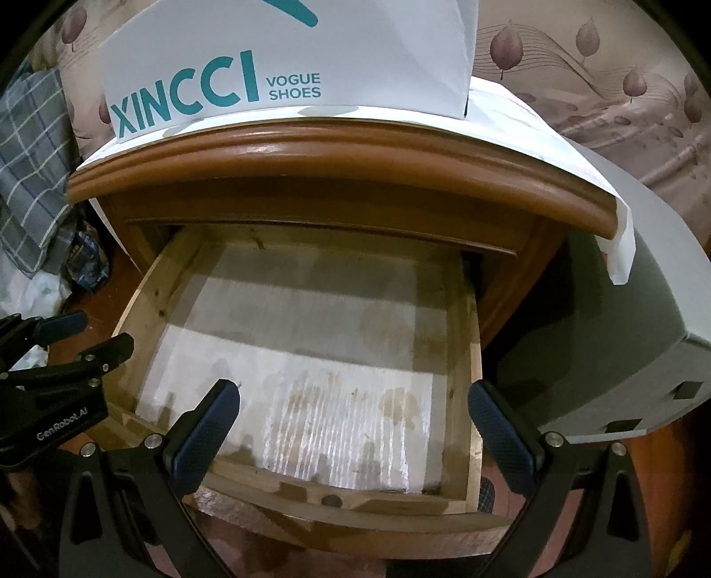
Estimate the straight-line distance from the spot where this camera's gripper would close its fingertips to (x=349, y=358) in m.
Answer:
0.15

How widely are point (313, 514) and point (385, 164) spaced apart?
0.18 meters

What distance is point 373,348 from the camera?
28.3 cm

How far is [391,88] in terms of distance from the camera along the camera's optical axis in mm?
113

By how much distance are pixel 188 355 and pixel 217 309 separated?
0.225ft

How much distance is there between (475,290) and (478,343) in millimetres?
66

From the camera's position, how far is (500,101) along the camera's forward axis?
0.20 metres

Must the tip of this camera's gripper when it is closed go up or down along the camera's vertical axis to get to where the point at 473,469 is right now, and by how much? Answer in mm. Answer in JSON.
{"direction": "down", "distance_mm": 80}

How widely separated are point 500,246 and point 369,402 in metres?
0.18

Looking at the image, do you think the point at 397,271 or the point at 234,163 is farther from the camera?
the point at 397,271

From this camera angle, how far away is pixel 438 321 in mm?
302

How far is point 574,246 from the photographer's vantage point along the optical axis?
24.2 centimetres

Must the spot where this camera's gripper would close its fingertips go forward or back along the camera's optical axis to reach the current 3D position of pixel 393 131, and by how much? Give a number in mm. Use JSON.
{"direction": "back", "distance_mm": 23}

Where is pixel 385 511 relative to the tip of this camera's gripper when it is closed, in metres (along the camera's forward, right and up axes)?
(0.008, 0.018, -0.098)

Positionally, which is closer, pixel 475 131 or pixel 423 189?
pixel 475 131

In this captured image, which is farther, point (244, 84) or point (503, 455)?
point (244, 84)

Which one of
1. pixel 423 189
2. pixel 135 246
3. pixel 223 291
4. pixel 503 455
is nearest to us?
pixel 503 455

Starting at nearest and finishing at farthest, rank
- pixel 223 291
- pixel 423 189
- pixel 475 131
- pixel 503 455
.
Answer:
1. pixel 503 455
2. pixel 475 131
3. pixel 423 189
4. pixel 223 291

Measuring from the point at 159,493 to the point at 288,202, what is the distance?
17.4cm

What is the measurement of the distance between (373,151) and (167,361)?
30.8 centimetres

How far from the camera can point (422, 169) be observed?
0.11 meters

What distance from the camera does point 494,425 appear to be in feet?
0.26

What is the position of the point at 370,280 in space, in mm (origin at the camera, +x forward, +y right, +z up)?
(334, 20, 25)

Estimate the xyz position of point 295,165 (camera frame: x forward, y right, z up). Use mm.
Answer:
(118, -28, 65)

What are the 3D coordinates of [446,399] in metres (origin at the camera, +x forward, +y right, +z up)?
(0.248, 0.090, -0.097)

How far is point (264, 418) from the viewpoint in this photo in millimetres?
237

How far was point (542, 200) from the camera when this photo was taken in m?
0.10
